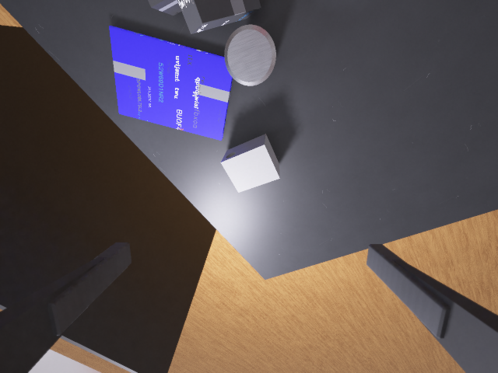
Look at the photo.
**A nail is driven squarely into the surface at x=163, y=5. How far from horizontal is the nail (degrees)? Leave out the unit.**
1

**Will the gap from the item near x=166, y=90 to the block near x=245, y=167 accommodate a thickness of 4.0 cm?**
no

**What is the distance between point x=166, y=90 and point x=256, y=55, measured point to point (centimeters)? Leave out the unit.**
20.9

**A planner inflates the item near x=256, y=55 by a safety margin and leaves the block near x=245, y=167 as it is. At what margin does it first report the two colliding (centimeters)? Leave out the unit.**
9.6

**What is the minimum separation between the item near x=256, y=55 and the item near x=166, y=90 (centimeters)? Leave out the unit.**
1.0

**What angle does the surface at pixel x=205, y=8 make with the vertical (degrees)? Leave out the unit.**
44

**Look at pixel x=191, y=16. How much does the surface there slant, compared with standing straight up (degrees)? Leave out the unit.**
46

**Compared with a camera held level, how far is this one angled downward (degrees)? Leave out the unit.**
57

